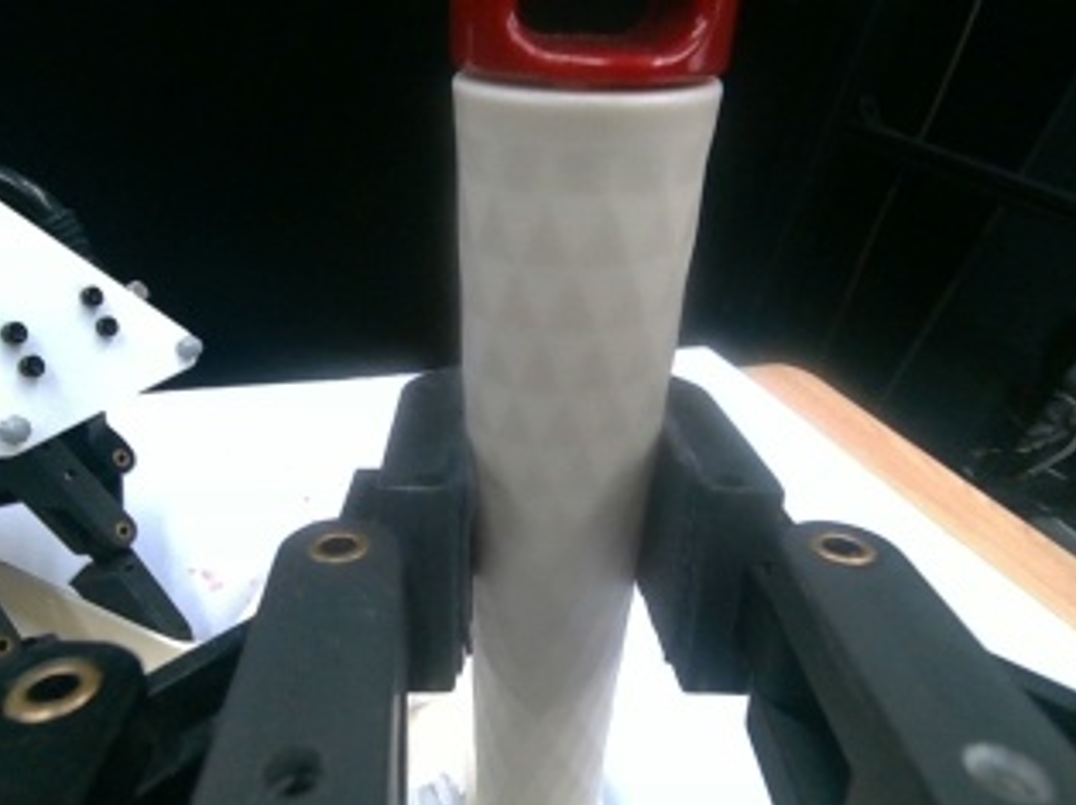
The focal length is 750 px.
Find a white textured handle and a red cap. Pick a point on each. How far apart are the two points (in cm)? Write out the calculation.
White textured handle: at (584, 162), depth ≈ 6.5 cm
Red cap: at (669, 53), depth ≈ 6.3 cm
Offset in the image plane ≈ 1.1 cm
Depth offset = 6.5 - 6.3 = 0.2 cm
Straight-line distance = sqrt(offset in the image plane^2 + depth offset^2) = sqrt(1.1^2 + 0.2^2) = 1.1 cm
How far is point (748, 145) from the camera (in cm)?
119.0
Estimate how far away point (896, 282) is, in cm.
122.8
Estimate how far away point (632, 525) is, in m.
0.091
